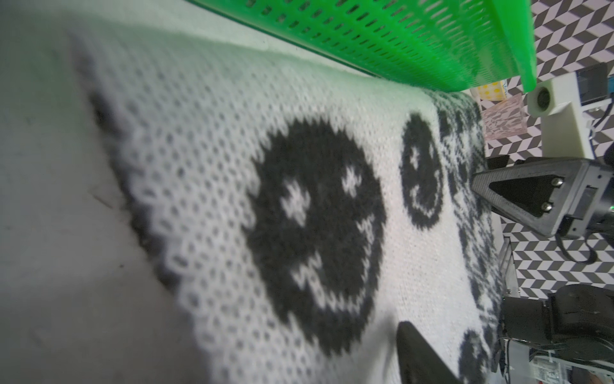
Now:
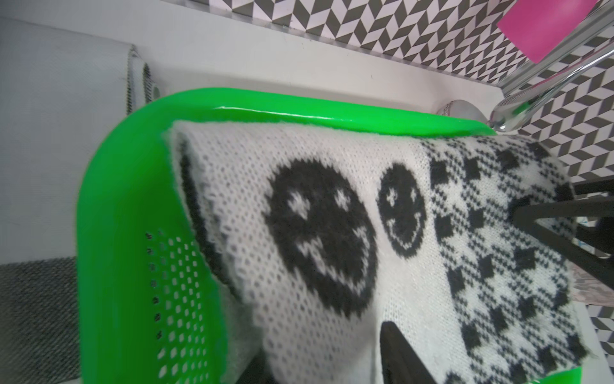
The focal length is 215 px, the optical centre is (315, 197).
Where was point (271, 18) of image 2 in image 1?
out of view
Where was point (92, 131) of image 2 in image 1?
out of view
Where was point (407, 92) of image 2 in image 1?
out of view
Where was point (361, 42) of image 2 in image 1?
out of view
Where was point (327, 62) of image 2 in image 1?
out of view
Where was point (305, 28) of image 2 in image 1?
out of view
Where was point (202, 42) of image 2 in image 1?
out of view
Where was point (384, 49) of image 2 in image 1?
out of view
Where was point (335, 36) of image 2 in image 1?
out of view
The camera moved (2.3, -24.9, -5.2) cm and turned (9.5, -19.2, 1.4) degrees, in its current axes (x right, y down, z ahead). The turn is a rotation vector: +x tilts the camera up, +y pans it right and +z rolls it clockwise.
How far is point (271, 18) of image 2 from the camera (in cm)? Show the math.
Same point in image 1: out of view, so can't triangulate
Depth by eye ≈ 29.8 cm
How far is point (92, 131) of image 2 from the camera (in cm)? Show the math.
Same point in image 1: out of view, so can't triangulate
Depth by eye ≈ 16.1 cm
